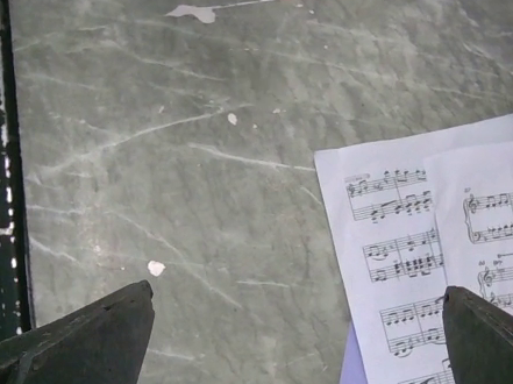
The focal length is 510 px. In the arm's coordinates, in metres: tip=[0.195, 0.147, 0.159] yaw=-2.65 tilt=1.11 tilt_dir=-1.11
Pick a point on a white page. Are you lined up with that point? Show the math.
White page: pixel (378, 198)
Spot straight below the gripper: (290, 329)
Gap right in the image ≈ 0.054 m
Gap up in the image ≈ 0.081 m
Image right, in the arm's axes = (cos(yaw), sin(yaw)) = (cos(-2.65), sin(-2.65)) = (-0.882, -0.472)
Image up, in the arm's axes = (-sin(yaw), cos(yaw)) = (0.472, -0.882)
Move = gap right * image right + gap up * image up = 0.054 * (-0.882, -0.472) + 0.081 * (0.472, -0.882) = (-0.009, -0.097) m
Target = tip + move = (0.195, 0.147) + (-0.009, -0.097) = (0.186, 0.050) m
Length of the move = sqrt((-0.009)^2 + (-0.097)^2) = 0.097 m
Lined up (within 0.02 m)? 0.097 >= 0.02, so no
